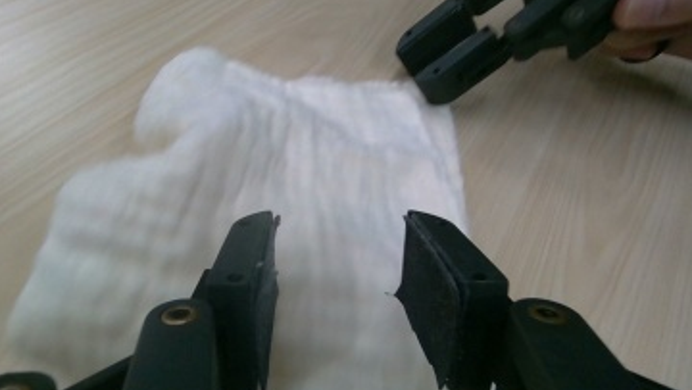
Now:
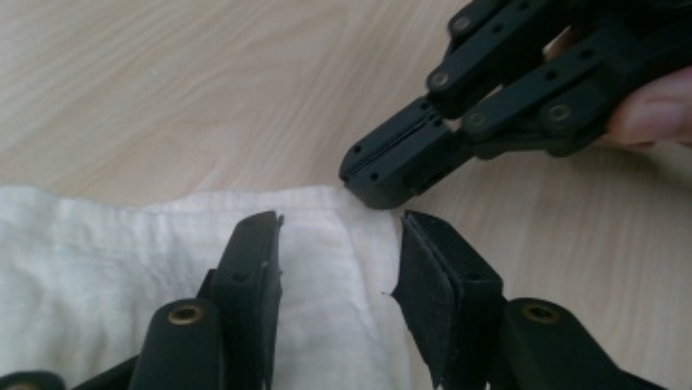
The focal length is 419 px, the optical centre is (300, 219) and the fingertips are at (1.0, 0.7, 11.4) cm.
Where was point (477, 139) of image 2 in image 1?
[515, 40]
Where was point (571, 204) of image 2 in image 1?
[592, 114]
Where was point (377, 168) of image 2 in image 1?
[438, 64]
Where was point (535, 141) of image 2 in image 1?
[558, 38]
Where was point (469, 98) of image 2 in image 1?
out of view
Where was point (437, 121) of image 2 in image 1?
[468, 15]
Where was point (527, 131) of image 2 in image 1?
[552, 29]
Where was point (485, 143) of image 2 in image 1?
[521, 43]
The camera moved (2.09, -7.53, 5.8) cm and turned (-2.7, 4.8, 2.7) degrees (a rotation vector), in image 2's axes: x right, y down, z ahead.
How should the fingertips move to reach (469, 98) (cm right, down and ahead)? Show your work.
In image 1: out of view, so can't triangulate
Depth ≈ 14.8 cm
Right of the camera = (x − centre x) × depth ÷ focal length = (469 − 300) × 14.8 ÷ 419 = 6.0 cm
Down from the camera = (y − centre y) × depth ÷ focal length = (98 − 219) × 14.8 ÷ 419 = -4.3 cm
From the fingertips = (right, down, depth) − fingertips = (6.0, -4.3, 14.8) − (1.0, 0.7, 11.4) = (5.0, -5.0, 3.4) cm
Between the fingers? no
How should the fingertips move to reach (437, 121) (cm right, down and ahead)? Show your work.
In image 1: (468, 15)
Lens distortion: small
Without the rotation = (468, 15) rotated by (2.7, -4.8, -2.7) degrees = (422, -11)
Disparity in y = -11 − 121 = -132 px
Pixels from centre = -11 − 219 = -230 px
Depth = (focal length × move down − pixels from centre × move ahead) ÷ disparity = (419 × (-7.53) − (-230) × 5.8) ÷ (-132) = (-3155.07 − (-1334)) ÷ (-132) = -1821.07 ÷ (-132) = 13.8 cm
Right of the camera = (x − centre x) × depth ÷ focal length = (437 − 300) × 13.8 ÷ 419 = 4.5 cm
Down from the camera = (y − centre y) × depth ÷ focal length = (121 − 219) × 13.8 ÷ 419 = -3.2 cm
From the fingertips = (right, down, depth) − fingertips = (4.5, -3.2, 13.8) − (1.0, 0.7, 11.4) = (3.5, -3.9, 2.4) cm
Between the fingers? no
